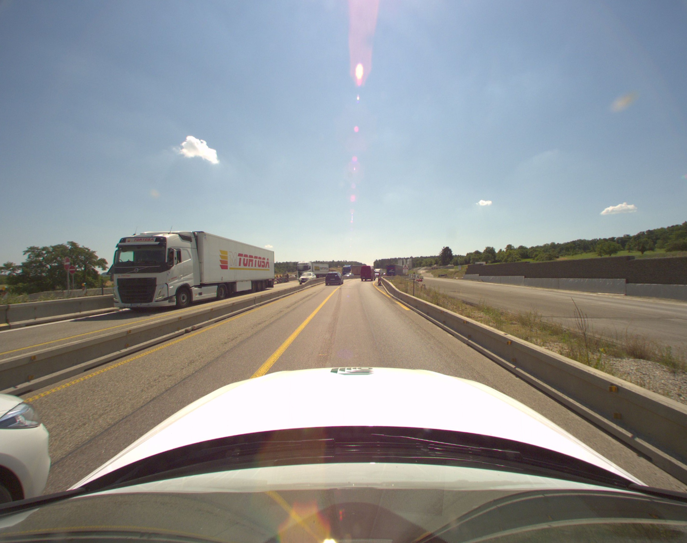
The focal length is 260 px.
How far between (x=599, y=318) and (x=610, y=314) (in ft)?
7.33

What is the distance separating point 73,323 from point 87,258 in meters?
63.1

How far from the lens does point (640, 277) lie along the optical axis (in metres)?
32.2

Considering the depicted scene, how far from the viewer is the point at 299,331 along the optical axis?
654cm

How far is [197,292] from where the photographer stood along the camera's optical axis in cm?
1381

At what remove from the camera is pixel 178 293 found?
1238 centimetres

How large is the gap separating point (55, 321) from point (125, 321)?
310 cm

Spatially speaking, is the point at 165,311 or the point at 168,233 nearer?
the point at 165,311

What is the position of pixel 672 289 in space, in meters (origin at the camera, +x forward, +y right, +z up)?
(28.63, 36.14, -2.12)

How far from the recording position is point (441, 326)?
701cm

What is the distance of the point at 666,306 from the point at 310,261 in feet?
152

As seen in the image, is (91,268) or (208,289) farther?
(91,268)

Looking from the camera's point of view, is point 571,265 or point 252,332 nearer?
point 252,332

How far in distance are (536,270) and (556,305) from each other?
33893 mm

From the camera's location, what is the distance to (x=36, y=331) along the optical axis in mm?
8090

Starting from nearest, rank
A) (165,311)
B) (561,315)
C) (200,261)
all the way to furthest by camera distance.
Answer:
1. (165,311)
2. (200,261)
3. (561,315)

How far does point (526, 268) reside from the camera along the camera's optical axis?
5378cm

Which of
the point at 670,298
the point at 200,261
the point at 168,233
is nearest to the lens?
the point at 168,233

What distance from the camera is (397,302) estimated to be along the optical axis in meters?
12.8

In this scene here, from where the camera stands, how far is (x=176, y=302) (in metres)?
12.3

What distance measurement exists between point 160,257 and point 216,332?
32.8ft

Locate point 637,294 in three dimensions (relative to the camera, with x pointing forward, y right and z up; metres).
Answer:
(32.31, 36.29, -3.01)

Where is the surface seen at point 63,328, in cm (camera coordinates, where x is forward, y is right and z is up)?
(835, -924, -187)
